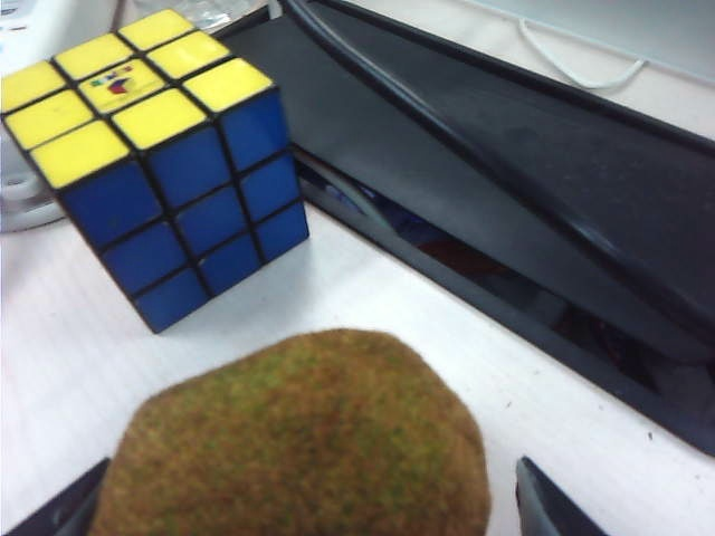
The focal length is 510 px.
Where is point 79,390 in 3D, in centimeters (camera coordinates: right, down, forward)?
(-7.8, 3.4, 14.0)

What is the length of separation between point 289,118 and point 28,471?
5.63 inches

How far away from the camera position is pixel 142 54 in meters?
0.14

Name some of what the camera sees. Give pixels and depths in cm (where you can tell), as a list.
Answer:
- small brown fuzzy kiwi [297, 440]: 7.8 cm
- black flat tray [525, 212]
- multicoloured puzzle cube [163, 163]: 11.6 cm

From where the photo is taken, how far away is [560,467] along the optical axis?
120mm

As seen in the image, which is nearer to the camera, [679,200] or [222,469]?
[222,469]

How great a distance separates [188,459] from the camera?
0.08m

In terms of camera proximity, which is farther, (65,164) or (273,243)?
(273,243)

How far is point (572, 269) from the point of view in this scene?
0.479ft

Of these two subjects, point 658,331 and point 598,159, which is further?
point 598,159

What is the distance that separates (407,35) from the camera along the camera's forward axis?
0.24 meters

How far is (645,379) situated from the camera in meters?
0.13

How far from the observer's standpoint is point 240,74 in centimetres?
12.7

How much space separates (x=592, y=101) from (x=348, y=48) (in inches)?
4.18

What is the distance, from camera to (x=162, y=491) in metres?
0.07

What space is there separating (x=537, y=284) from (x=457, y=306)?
0.02 metres

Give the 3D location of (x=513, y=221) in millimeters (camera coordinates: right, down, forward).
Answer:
(47, -14, 159)

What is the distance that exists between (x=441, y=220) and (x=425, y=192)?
0.046ft
